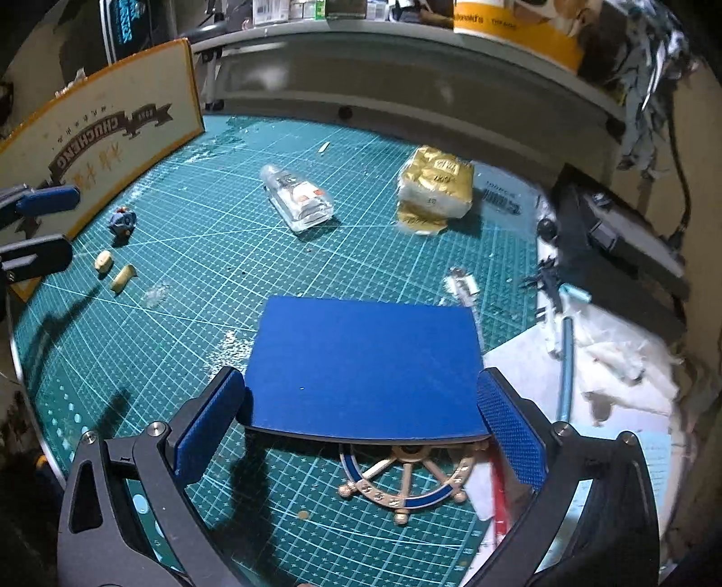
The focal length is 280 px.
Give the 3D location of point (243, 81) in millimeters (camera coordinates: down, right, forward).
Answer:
(-374, -205, 360)

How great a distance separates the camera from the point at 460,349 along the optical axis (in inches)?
5.02

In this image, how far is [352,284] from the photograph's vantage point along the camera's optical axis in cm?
16.4

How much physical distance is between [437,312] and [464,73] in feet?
1.045

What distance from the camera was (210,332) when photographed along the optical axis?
5.50 inches

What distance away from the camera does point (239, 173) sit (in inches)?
9.31

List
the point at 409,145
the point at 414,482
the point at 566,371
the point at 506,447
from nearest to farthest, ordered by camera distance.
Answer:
the point at 506,447
the point at 414,482
the point at 566,371
the point at 409,145

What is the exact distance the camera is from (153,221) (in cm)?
19.5

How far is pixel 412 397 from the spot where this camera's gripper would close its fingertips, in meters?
0.030

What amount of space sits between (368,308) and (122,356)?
156mm

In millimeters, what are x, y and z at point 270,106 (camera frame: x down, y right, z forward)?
(-298, -142, 363)

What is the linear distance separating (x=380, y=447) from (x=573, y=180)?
0.966ft

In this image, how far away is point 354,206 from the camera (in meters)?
0.208

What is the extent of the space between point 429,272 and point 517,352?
0.074m

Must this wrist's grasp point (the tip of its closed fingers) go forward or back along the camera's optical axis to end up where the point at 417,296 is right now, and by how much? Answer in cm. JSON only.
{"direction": "forward", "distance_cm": 3.2}

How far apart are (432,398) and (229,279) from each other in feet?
0.440

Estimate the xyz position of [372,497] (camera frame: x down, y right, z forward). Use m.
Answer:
(0.087, 0.006, 0.094)

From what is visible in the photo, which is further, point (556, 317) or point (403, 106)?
point (403, 106)

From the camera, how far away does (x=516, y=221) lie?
211 mm

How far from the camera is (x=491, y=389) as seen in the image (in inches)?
3.78

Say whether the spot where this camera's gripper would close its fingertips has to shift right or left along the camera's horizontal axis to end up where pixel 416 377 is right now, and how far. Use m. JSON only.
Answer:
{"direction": "right", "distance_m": 0.024}

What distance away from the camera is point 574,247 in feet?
0.522

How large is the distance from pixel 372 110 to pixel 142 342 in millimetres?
367

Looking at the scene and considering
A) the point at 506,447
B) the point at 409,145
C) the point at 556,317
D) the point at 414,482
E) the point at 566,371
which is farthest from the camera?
the point at 409,145

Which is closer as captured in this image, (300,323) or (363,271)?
(300,323)

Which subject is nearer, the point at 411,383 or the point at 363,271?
the point at 411,383

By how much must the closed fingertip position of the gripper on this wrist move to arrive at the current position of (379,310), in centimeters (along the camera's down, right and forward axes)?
(-2.7, 0.9, 1.2)
